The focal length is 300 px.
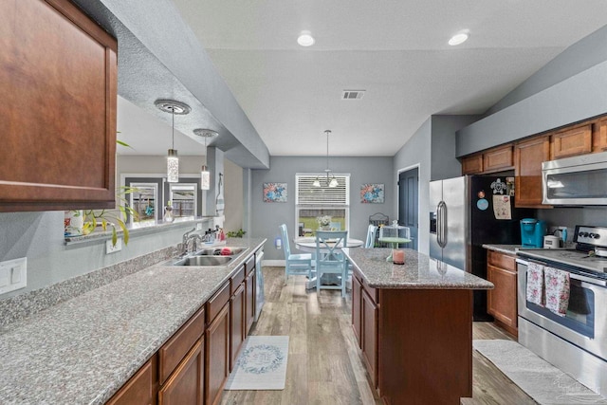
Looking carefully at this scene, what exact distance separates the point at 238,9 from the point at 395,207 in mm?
4889

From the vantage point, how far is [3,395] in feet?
2.36

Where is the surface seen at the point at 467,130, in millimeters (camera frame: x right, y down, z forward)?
(2208, -973, 4027)

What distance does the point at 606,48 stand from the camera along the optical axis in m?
2.67

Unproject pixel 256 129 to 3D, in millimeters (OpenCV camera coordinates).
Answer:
(-750, -1167, 4770)

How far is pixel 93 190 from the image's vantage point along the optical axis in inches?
41.0

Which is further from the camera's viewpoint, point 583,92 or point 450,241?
point 450,241

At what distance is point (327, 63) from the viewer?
3.09m

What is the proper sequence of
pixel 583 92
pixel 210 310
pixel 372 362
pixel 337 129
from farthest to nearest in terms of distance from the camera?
pixel 337 129, pixel 583 92, pixel 372 362, pixel 210 310

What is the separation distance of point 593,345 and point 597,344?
4 cm

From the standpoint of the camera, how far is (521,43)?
9.27 feet

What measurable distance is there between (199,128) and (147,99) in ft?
2.50

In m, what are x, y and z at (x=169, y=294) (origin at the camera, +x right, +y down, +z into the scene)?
(-0.68, 0.47, 1.52)

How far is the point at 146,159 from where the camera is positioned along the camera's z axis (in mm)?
6430

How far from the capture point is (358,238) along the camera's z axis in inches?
253

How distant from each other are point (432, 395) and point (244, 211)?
15.6 feet

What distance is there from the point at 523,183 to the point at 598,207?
63 cm

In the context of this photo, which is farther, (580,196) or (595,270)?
(580,196)

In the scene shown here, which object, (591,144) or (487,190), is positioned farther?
(487,190)

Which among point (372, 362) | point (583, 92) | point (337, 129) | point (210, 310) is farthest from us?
point (337, 129)

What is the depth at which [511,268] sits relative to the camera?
119 inches

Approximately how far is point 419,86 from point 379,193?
3.08 metres

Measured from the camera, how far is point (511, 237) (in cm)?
340
